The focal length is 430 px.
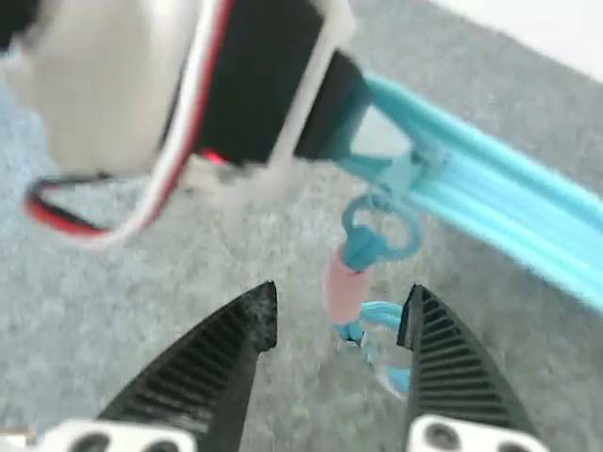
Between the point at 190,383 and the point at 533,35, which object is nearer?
the point at 190,383

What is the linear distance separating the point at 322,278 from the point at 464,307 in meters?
0.094

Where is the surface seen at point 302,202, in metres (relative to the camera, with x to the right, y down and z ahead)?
(0.005, -0.015, 0.347)

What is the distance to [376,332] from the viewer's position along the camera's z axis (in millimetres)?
264

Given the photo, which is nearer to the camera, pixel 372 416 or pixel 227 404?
pixel 227 404

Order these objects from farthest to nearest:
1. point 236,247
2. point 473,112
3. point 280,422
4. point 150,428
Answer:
point 473,112 > point 236,247 > point 280,422 > point 150,428

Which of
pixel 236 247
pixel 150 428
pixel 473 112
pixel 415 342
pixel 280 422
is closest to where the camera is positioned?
pixel 150 428

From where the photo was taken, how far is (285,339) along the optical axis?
261mm

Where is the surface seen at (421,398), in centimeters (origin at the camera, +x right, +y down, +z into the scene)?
(2.5, 3.6, 8.6)

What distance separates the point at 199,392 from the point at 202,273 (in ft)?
0.688

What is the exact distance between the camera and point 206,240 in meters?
0.311

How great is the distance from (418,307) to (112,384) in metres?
0.207

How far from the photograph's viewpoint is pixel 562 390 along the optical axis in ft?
0.780

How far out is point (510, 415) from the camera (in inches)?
3.18

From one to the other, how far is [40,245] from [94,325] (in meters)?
0.086

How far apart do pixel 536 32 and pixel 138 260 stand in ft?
1.373

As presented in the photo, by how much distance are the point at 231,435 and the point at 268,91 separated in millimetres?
74

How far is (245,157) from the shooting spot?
8.5cm

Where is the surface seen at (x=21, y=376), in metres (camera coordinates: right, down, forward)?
(-0.166, 0.093, 0.258)

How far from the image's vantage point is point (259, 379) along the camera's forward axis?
0.245 meters

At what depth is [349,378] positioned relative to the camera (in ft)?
0.806

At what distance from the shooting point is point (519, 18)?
422 mm

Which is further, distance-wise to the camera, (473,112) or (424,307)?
(473,112)
